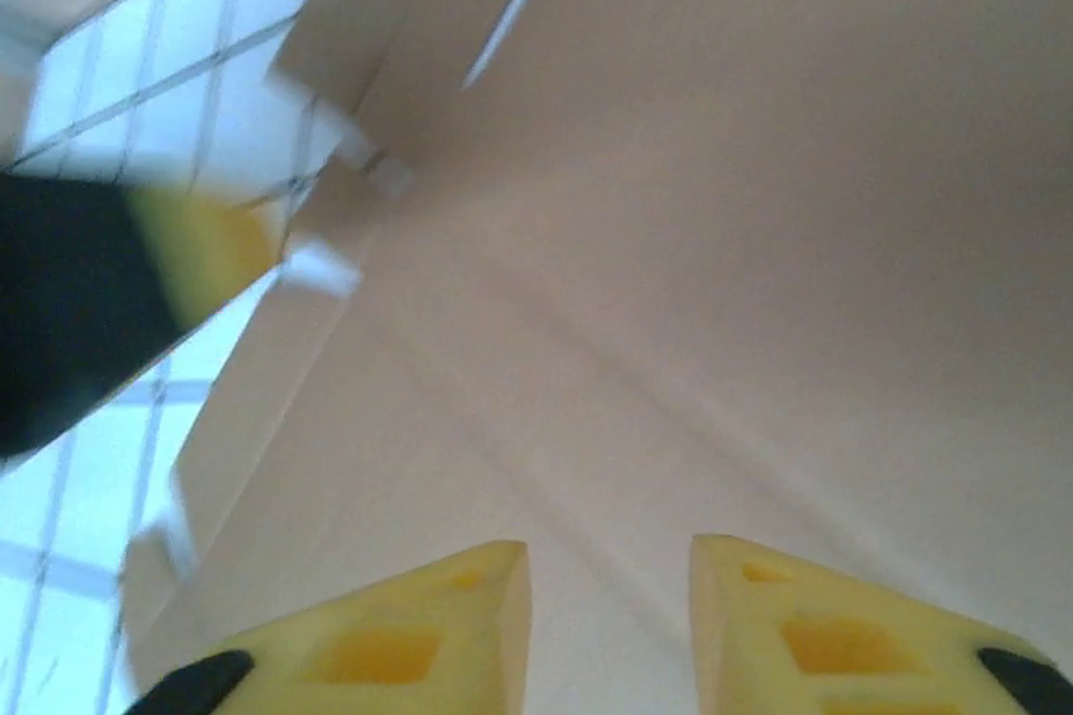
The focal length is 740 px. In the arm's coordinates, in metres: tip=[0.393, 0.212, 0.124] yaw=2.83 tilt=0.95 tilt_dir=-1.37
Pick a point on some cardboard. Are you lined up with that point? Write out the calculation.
Cardboard: at (786, 247)
Spot straight below the gripper: (863, 561)
Gap right in the image ≈ -0.010 m
Gap up in the image ≈ 0.085 m
Image right, in the arm's axes = (cos(yaw), sin(yaw)) = (cos(2.83), sin(2.83)) = (-0.952, 0.307)
Image up, in the arm's axes = (-sin(yaw), cos(yaw)) = (-0.307, -0.952)
Move = gap right × image right + gap up × image up = -0.010 × (-0.952, 0.307) + 0.085 × (-0.307, -0.952) = (-0.017, -0.084) m
Goal = tip + move = (0.393, 0.212) + (-0.017, -0.084) = (0.376, 0.128) m
Distance to move = √((-0.017)² + (-0.084)²) = 0.086 m
Lined up (within 0.02 m)? 0.086 ≥ 0.02, so no
